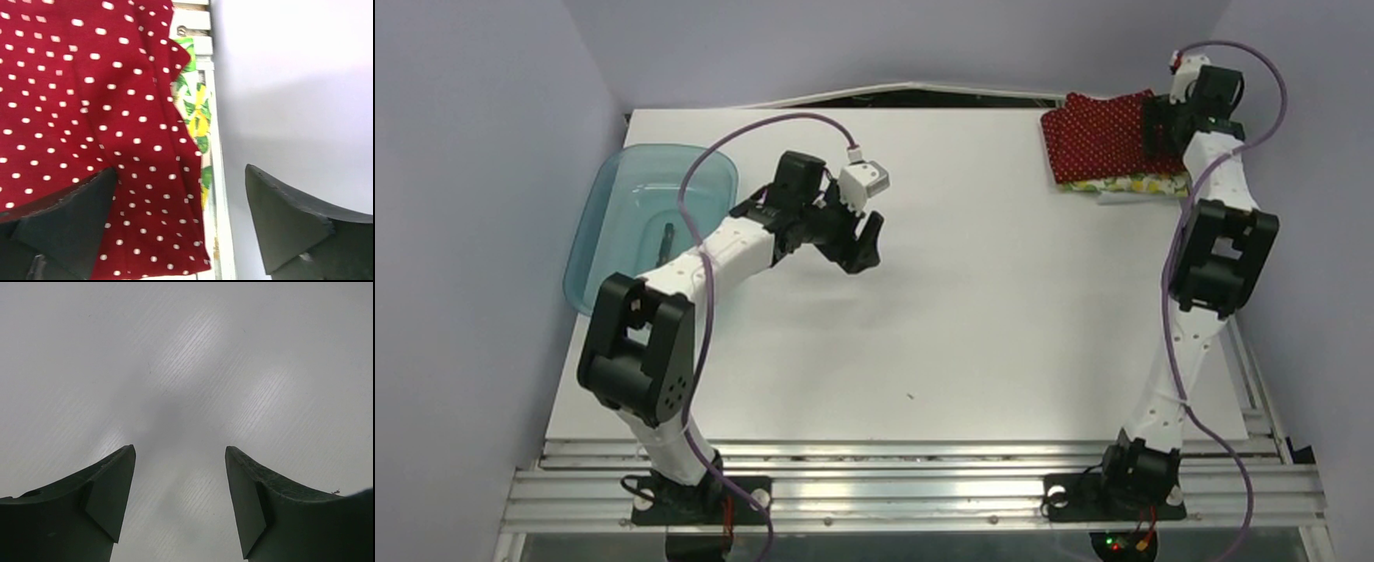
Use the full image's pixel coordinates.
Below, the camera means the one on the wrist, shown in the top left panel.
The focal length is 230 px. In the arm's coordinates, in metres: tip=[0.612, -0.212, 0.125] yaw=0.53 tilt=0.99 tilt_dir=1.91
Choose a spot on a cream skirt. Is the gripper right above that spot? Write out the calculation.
Cream skirt: at (195, 110)
Spot straight below the gripper: (179, 171)
Offset right in the picture: about 0.024 m
Offset up in the picture: about 0.049 m
Picture right, in the arm's axes = (cos(yaw), sin(yaw)) = (cos(0.53), sin(0.53)) = (0.863, 0.506)
Picture up, in the arm's axes = (-sin(yaw), cos(yaw)) = (-0.506, 0.863)
Move = offset right * picture right + offset up * picture up = 0.024 * (0.863, 0.506) + 0.049 * (-0.506, 0.863) = (-0.004, 0.054) m
Goal = tip + move = (0.612, -0.212) + (-0.004, 0.054) = (0.608, -0.158) m
Length of the move = sqrt((-0.004)^2 + 0.054^2) = 0.054 m
Lined up (within 0.02 m)? 0.054 >= 0.02, so no
